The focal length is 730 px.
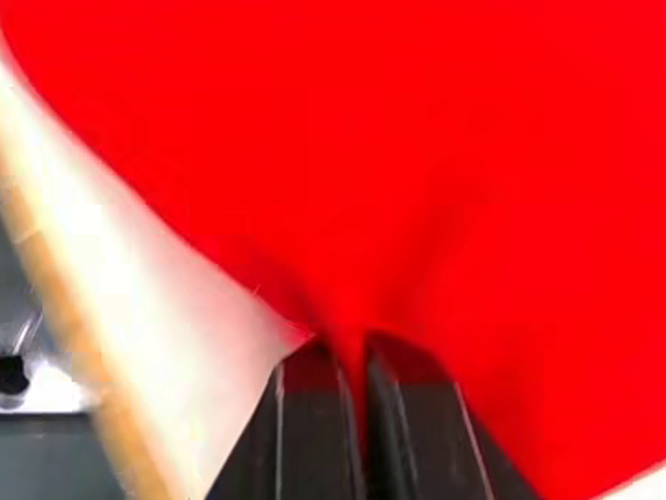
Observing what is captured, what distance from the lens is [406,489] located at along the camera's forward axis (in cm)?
6.3

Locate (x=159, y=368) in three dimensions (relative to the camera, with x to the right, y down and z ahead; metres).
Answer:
(-0.034, 0.023, 0.140)

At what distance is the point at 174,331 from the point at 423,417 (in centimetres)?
8.2

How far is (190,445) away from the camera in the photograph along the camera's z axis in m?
0.130

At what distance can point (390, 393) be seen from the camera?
7.2 centimetres

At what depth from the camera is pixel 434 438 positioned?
0.067 metres

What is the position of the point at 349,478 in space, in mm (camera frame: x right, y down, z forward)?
(1, 20, 63)

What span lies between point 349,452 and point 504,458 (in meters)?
0.014

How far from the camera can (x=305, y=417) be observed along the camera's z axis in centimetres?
6.9

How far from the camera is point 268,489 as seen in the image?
0.203 feet

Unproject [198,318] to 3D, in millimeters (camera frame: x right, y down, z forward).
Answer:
(-26, 13, 138)

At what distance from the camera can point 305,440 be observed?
0.066 metres

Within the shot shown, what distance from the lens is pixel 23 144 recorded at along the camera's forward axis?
18.0cm

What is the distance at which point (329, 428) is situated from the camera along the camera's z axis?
6.8 cm

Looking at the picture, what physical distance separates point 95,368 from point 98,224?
3.3 cm
